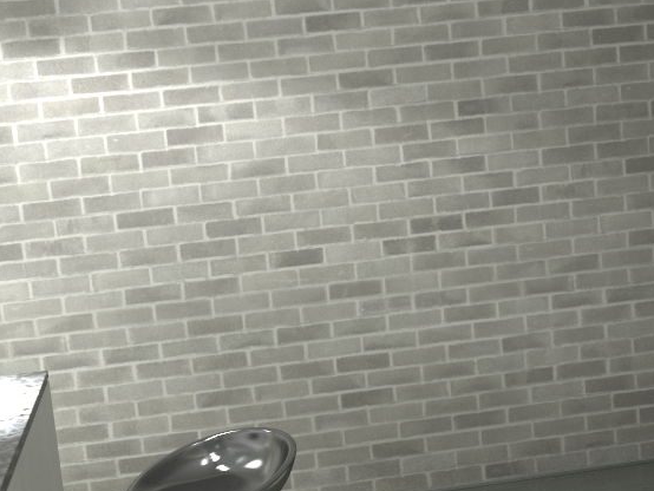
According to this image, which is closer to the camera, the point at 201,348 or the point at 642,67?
the point at 201,348

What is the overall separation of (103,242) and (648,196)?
8.57 ft

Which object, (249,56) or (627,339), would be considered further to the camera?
(627,339)

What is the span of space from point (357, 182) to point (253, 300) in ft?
2.40

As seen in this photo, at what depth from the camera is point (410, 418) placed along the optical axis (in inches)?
198

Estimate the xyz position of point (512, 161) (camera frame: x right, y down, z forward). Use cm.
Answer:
(87, -39, 507)

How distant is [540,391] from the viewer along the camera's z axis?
5.15 meters

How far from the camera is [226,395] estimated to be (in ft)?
15.9

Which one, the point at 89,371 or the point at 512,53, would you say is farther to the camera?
the point at 512,53

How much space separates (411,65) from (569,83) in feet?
2.52

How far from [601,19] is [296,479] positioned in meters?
2.60

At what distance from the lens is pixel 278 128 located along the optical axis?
4840 millimetres

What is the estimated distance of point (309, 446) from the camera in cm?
494

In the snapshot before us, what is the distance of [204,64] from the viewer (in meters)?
4.76

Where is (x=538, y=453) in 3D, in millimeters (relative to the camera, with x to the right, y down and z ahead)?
(1037, 1024, 5170)

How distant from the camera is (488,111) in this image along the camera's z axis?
16.5 ft

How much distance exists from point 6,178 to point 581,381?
9.50 feet

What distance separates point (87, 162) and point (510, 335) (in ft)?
7.09

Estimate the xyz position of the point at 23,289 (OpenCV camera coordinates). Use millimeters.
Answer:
(-1374, 197, 4645)

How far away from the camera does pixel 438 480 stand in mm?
5074

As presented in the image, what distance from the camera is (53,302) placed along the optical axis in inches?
184
